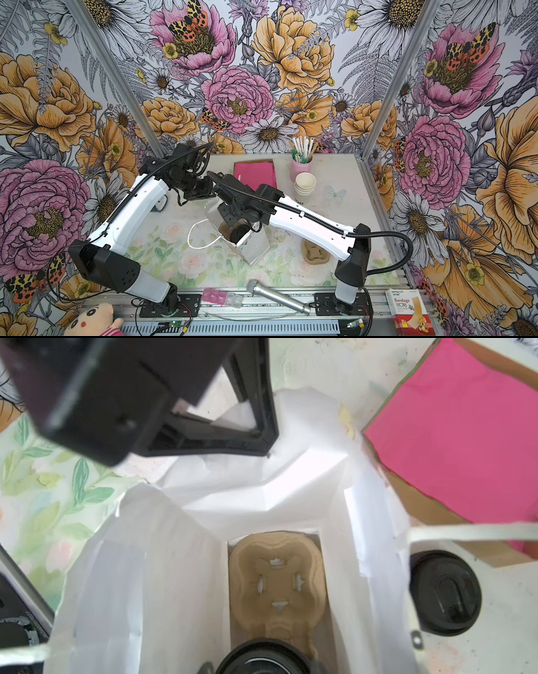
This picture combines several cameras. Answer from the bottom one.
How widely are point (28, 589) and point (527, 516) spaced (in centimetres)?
61.0

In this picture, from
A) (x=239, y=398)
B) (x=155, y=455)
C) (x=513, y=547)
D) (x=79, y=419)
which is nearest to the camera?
(x=79, y=419)

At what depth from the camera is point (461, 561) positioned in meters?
0.32

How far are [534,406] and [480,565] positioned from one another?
0.19 m

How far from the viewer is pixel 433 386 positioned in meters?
0.36

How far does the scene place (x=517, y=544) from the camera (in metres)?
0.31

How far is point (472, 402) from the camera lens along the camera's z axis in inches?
14.01

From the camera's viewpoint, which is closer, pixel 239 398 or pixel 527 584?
pixel 239 398

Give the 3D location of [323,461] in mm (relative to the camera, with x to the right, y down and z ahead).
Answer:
(28, -21, 148)

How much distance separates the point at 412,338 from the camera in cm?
43.4

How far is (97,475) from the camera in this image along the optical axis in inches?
15.09

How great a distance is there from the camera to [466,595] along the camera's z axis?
30.6 cm

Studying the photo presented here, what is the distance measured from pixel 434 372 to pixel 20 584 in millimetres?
584

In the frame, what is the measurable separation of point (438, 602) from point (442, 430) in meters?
0.19

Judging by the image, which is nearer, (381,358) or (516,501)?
(516,501)

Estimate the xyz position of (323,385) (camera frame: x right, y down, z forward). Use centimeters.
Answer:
(7.9, -16.2, 41.4)

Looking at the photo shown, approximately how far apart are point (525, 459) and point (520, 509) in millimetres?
56

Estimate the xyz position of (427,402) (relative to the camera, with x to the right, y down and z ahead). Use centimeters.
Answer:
(19.6, -11.9, 35.6)

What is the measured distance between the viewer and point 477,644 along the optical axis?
12.83 inches

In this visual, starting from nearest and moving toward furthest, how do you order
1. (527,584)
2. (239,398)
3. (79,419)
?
(79,419) < (239,398) < (527,584)

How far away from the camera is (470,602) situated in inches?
12.03

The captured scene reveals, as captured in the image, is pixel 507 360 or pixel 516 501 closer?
pixel 516 501

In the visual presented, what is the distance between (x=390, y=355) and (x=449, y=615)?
339mm
